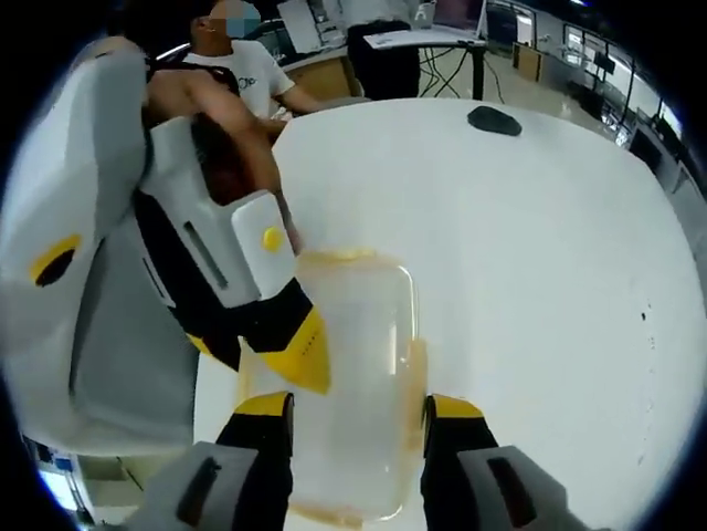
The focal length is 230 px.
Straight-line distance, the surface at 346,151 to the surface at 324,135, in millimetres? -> 88
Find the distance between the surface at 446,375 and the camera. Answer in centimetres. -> 17.4
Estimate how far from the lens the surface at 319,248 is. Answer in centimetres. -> 25.5
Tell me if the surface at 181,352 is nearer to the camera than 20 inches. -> Yep.
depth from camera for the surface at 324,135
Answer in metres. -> 0.368
